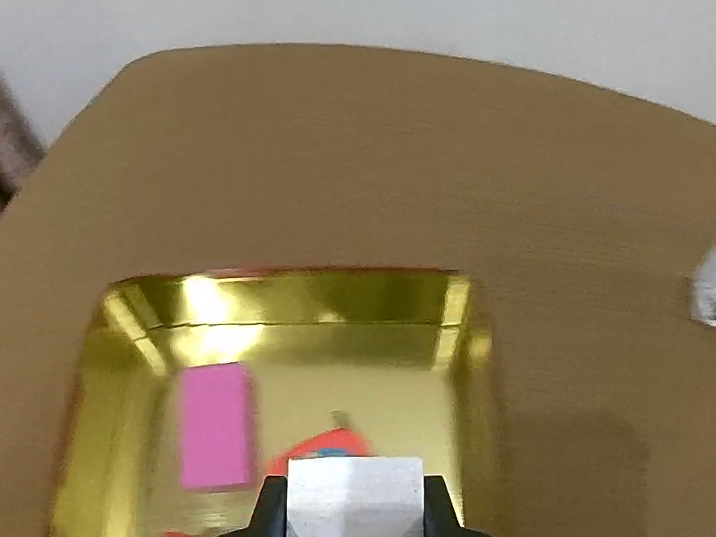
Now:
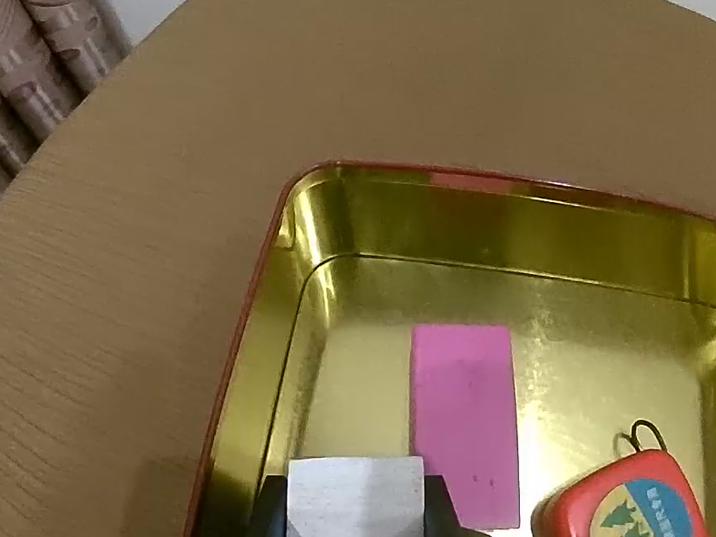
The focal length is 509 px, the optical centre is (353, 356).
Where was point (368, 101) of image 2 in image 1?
[186, 208]
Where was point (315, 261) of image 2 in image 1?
[138, 335]
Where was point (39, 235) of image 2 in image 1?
out of view
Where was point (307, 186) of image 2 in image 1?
[109, 297]
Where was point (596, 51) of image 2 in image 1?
[374, 127]
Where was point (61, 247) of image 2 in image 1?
out of view
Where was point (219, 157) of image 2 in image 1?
[88, 264]
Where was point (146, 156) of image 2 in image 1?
[41, 265]
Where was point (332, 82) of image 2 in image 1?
[164, 194]
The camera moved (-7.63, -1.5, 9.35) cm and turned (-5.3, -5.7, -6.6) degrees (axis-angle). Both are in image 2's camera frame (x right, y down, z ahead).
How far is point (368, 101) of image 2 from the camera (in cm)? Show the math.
Match in image 1: (186, 208)
Lens distortion: too large to triangulate
Depth by eye ≈ 23.4 cm
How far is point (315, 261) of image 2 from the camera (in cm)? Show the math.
Match in image 1: (138, 335)
Lens distortion: too large to triangulate
Depth by eye ≈ 16.9 cm
